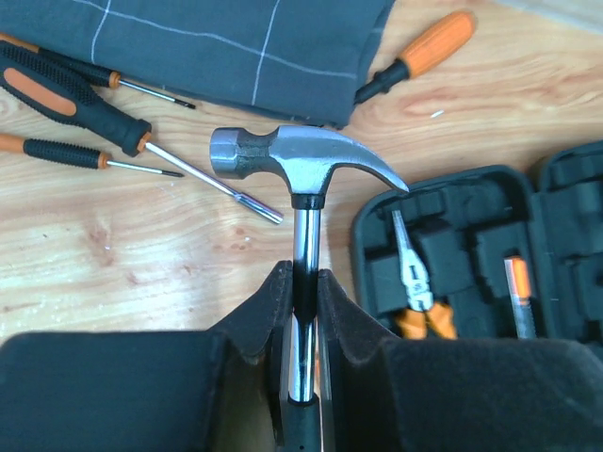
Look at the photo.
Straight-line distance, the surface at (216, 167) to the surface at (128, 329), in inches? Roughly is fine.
7 inches
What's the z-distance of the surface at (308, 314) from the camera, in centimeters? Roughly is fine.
13 centimeters
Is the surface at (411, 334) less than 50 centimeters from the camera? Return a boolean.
True
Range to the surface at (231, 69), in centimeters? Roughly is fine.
23 centimeters
